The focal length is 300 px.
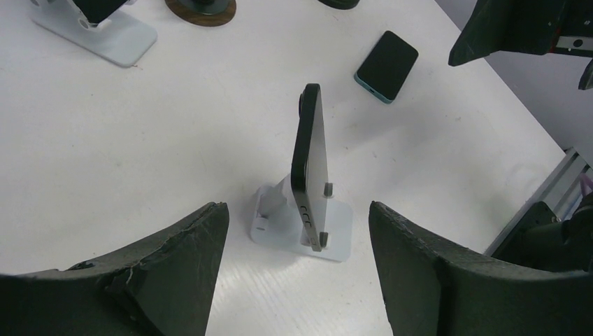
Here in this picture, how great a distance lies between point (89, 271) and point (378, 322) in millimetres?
301

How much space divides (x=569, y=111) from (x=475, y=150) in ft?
0.90

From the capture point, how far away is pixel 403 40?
1.711 ft

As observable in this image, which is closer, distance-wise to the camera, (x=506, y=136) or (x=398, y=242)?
(x=398, y=242)

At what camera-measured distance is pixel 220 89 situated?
13.95 inches

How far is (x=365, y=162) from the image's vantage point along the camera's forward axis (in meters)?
0.39

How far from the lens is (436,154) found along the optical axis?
17.14 inches

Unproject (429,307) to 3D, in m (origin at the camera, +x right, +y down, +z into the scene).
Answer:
(0.034, 0.037, 0.080)

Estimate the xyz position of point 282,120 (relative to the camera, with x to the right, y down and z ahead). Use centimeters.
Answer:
(-2.2, -6.0, 36.6)

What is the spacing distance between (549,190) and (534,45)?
0.36 metres

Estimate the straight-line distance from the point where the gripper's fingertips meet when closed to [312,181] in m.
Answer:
0.03

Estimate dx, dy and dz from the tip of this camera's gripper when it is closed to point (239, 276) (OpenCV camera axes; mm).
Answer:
(-55, 78, 129)

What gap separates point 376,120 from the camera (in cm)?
42.2

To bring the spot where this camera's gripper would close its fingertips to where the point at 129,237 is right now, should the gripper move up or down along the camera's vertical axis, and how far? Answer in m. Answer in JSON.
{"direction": "down", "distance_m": 0.040}

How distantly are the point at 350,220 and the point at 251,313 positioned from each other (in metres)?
0.14

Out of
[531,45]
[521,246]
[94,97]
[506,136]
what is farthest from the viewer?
[506,136]

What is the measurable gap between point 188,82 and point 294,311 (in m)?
0.27

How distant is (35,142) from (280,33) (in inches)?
12.21

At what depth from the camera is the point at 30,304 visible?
0.05 meters

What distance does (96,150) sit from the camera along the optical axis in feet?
0.92

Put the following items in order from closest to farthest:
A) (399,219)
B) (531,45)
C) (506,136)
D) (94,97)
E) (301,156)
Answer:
(399,219)
(301,156)
(531,45)
(94,97)
(506,136)

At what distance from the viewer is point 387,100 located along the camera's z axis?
0.44 m

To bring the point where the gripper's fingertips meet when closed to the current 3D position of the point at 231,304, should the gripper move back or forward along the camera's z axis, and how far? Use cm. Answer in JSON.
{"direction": "forward", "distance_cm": 11.7}

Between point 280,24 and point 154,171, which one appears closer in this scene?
point 154,171

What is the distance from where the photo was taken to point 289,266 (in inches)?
11.74

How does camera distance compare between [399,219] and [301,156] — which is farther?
[301,156]

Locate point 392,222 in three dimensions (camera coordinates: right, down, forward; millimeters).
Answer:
(35, 19, 115)
